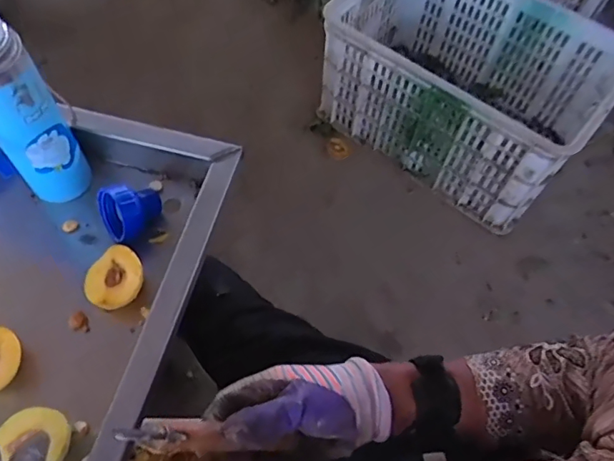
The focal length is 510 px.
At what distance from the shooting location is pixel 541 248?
3.734 ft

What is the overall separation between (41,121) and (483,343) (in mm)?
947

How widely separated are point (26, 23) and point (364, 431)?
1465 millimetres

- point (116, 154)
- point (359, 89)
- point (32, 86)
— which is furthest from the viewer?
point (359, 89)

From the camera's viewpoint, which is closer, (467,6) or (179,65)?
(467,6)

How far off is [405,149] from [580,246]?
49.2cm

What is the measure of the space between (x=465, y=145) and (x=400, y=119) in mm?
154

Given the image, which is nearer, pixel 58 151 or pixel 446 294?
pixel 58 151

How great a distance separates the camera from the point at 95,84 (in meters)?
1.388

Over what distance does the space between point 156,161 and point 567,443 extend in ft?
1.658

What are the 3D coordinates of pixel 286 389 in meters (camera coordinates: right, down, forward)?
(-0.016, 0.121, 0.389)

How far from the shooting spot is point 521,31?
131.0 cm

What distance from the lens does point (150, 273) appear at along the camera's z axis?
1.848 ft

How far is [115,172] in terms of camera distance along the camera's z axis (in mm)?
642

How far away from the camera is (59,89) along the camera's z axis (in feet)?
4.454

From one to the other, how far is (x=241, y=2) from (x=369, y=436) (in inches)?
58.83

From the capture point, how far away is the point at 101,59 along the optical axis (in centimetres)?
143.3

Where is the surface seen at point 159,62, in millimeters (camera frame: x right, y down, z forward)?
(-425, -481, 1466)

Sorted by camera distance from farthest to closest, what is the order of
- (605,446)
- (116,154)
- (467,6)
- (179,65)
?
(179,65) > (467,6) > (116,154) > (605,446)

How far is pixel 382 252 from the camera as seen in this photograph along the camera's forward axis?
4.216 ft

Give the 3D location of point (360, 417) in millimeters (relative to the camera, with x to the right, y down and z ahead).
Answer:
(41, 145, 395)

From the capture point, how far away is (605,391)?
38.5 centimetres

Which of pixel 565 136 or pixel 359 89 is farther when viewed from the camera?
pixel 565 136
